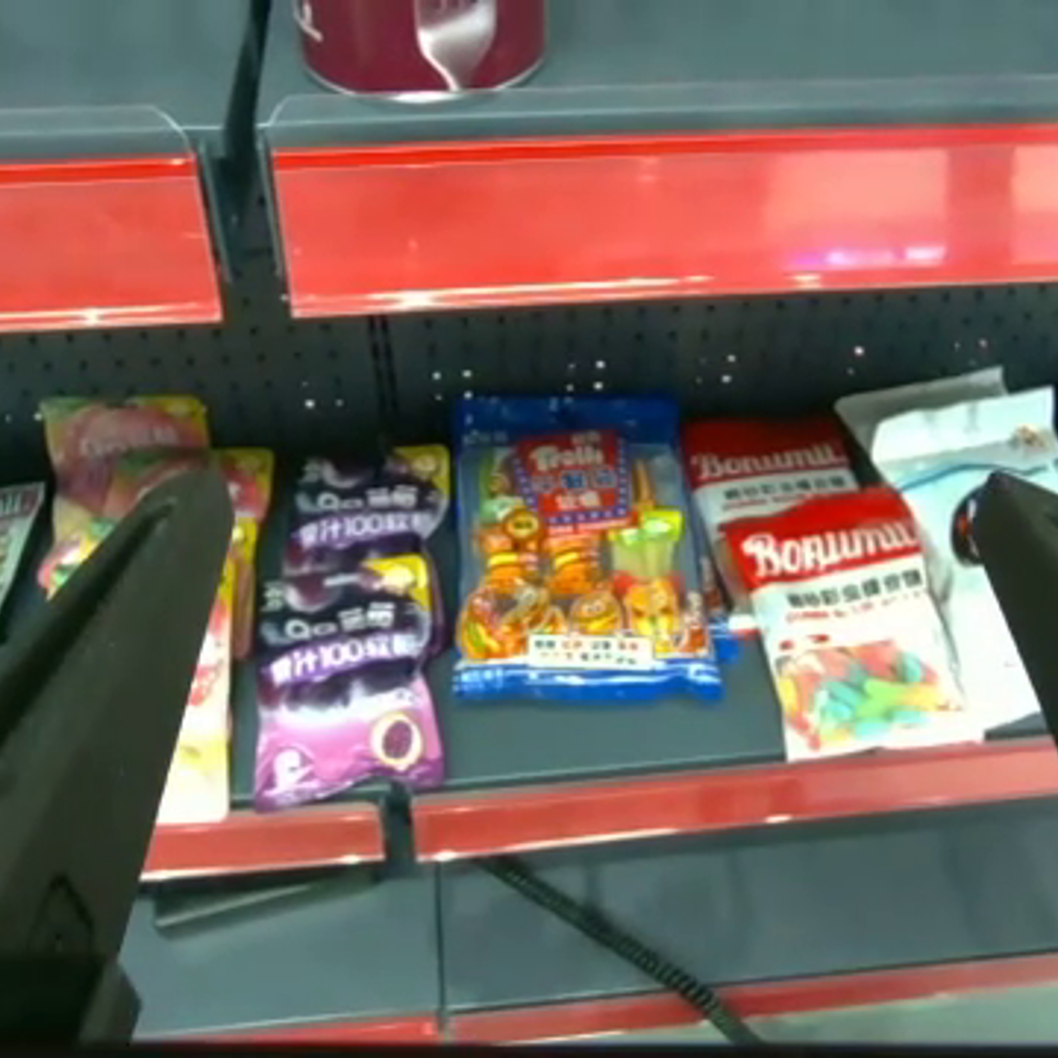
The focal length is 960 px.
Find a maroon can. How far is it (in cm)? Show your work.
Location: (383, 45)
Opposite edges: (304, 47), (542, 47)
Size in the image = 542 − 304 = 238 px
True size ≈ 6.0 cm
Distance from the camera = focal length × true size ÷ size in the image = 960 × 6.0 ÷ 238 = 24.2 cm
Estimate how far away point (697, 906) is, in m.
0.930
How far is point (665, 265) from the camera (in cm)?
25.1
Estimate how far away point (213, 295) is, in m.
0.245
